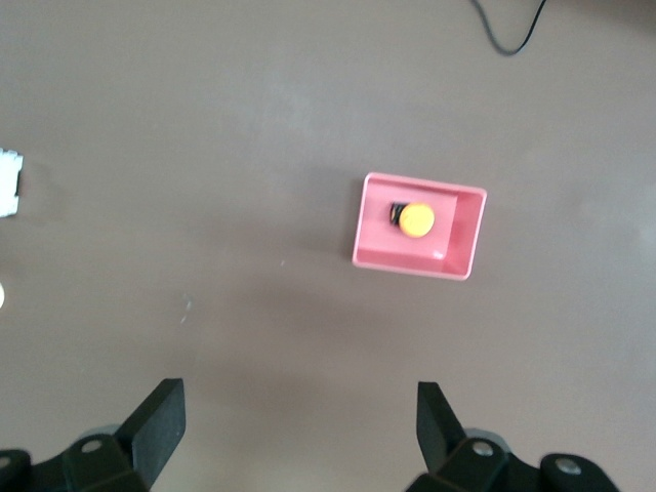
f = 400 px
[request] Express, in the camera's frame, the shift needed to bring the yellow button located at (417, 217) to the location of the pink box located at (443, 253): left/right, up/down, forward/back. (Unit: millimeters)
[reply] 53 millimetres to the right, then 43 millimetres down, then 80 millimetres forward
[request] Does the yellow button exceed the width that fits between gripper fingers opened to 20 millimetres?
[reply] yep
